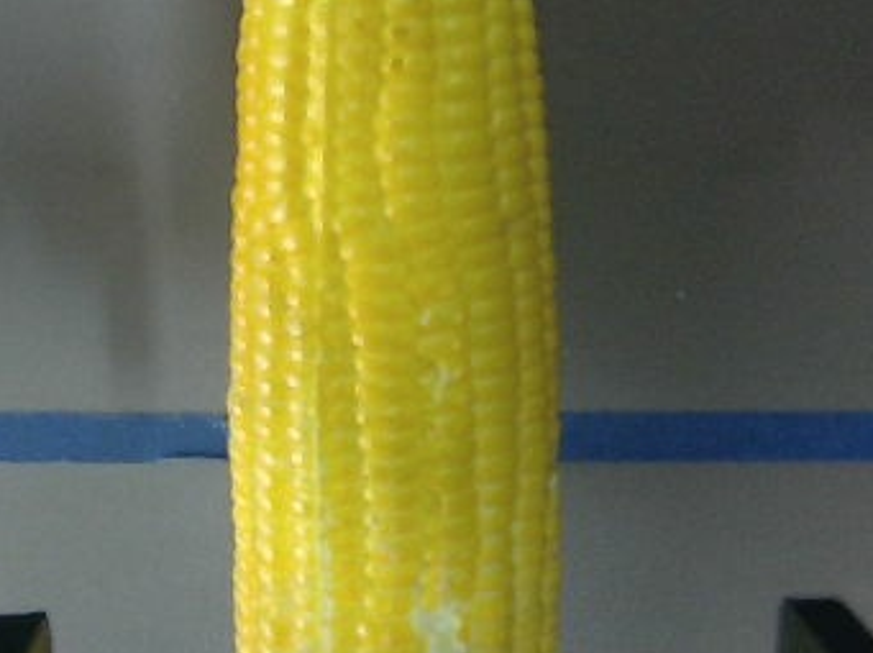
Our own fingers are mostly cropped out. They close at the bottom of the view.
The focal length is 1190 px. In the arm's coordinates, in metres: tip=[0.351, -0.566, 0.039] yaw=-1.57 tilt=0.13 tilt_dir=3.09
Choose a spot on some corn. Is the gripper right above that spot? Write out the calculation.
Corn: at (395, 329)
Where the gripper would land: (403, 607)
Offset right in the image: about -0.001 m
Offset up in the image: about 0.041 m
Image right, in the arm's axes = (cos(yaw), sin(yaw)) = (cos(-1.57), sin(-1.57)) = (0.001, -1.000)
Image up, in the arm's axes = (-sin(yaw), cos(yaw)) = (1.000, 0.001)
Move = offset right * image right + offset up * image up = -0.001 * (0.001, -1.000) + 0.041 * (1.000, 0.001) = (0.041, 0.001) m
New position = tip + move = (0.351, -0.566) + (0.041, 0.001) = (0.392, -0.565) m
Distance to move = sqrt(0.041^2 + 0.001^2) = 0.041 m
Lined up (within 0.02 m)? 0.041 >= 0.02, so no
